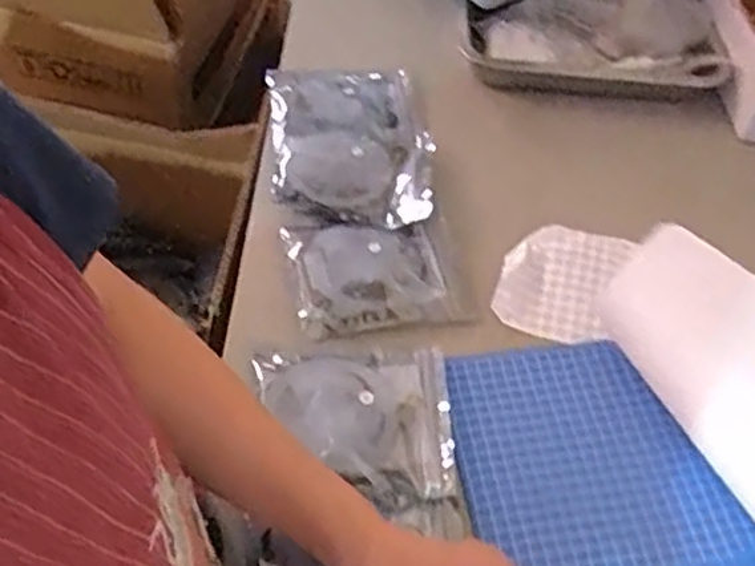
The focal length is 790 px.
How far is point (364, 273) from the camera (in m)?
0.671
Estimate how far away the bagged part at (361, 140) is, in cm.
76.8
